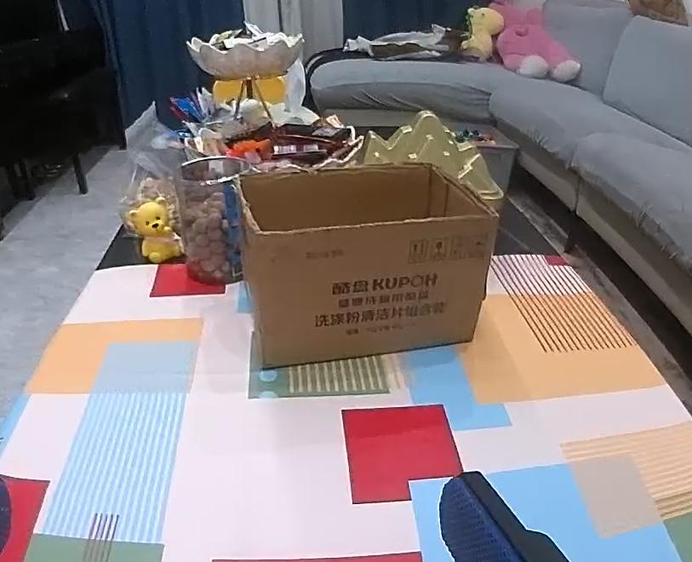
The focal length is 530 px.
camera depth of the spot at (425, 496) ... 0.387 meters
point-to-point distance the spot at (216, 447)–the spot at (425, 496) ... 0.181 meters
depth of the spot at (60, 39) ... 1.922 meters
